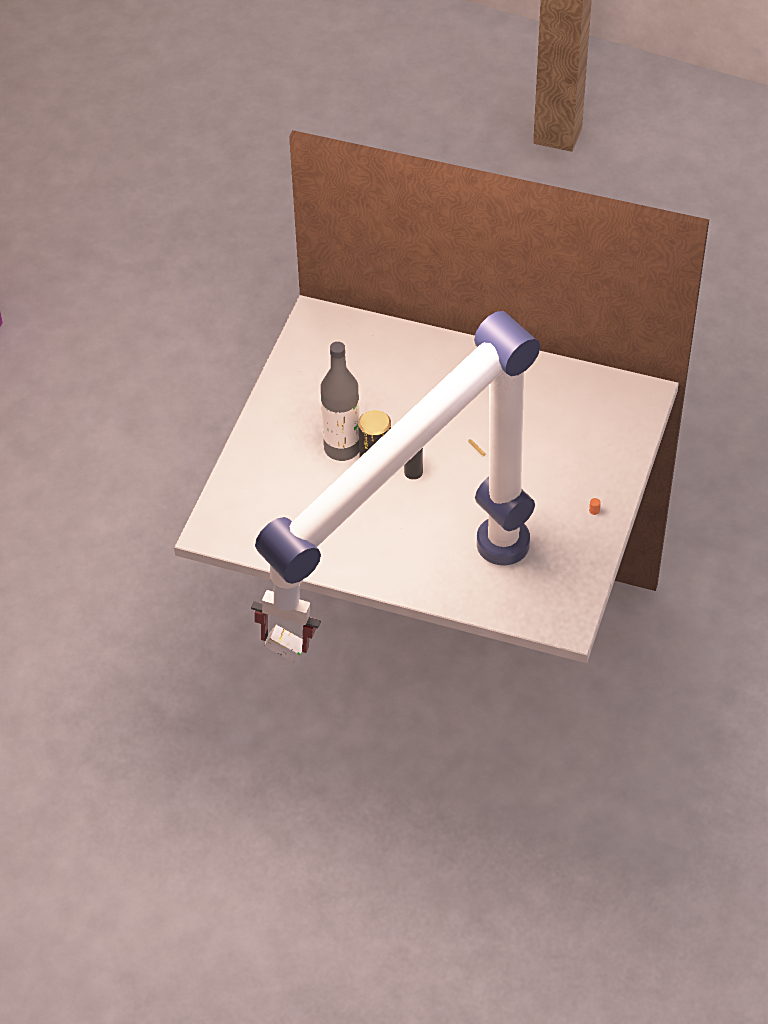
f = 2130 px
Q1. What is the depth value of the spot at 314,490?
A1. 4.32 m

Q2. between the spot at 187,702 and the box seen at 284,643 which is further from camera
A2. the spot at 187,702

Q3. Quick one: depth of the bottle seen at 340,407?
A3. 4.24 m

